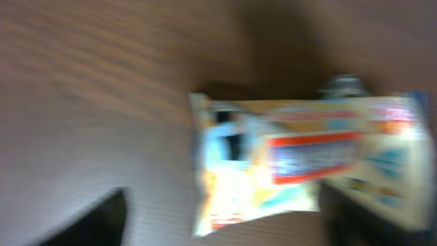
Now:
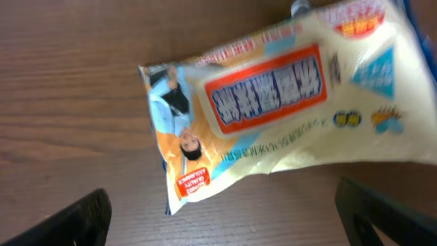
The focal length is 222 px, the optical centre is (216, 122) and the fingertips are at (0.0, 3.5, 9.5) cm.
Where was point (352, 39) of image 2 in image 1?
[381, 132]
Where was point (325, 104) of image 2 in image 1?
[347, 172]
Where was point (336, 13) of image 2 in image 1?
[377, 109]
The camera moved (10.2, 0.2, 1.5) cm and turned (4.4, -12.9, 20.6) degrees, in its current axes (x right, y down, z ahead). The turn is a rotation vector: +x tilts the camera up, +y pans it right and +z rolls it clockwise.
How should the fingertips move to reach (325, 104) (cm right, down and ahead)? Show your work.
Same point in image 1: (347, 172)
Lens distortion: small
Corrected for the turn = (347, 172) rotated by (-4.4, 12.9, -20.6) degrees = (444, 131)
Disparity in x = 444 - 325 = 119 px
Pixels from centre = 444 - 216 = 228 px
Depth = (focal length · move right - pixels from centre · move ahead) / disparity = (222 · 10.2 - 228 · 1.5) / 119 = (2264.4 - 342) / 119 = 1922.4 / 119 = 16.2 cm
Right of the camera = (x - centre x) · depth / focal length = (325 - 216) · 16.2 / 222 = 8.0 cm
Down from the camera = (y - centre y) · depth / focal length = (104 - 122) · 16.2 / 222 = -1.3 cm
From the fingertips = (right, down, depth) - fingertips = (8.0, -1.3, 16.2) - (0.0, 3.5, 9.5) = (8.0, -4.8, 6.7) cm
Between the fingers? no
